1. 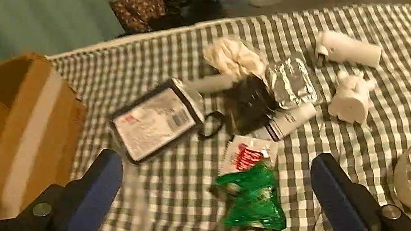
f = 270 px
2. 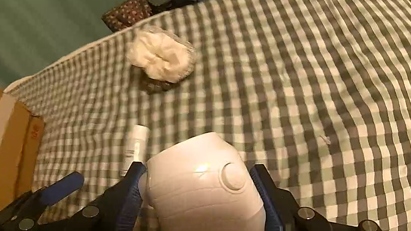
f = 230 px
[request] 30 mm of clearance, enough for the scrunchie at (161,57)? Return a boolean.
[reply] false
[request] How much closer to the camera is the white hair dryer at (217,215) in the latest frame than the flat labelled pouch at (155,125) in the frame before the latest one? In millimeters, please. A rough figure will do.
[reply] 267
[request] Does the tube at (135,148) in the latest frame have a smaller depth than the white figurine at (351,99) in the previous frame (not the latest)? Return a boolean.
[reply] true
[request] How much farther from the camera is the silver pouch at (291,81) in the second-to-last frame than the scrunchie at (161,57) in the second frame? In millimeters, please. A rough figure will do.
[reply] 91
